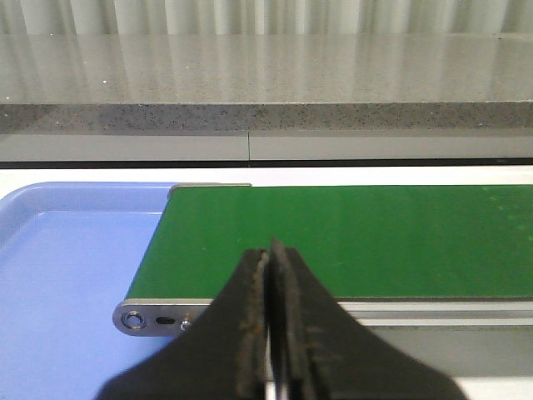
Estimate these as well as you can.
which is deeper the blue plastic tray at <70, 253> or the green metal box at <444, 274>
the blue plastic tray
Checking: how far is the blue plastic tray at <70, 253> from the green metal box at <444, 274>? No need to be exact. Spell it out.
thirteen inches
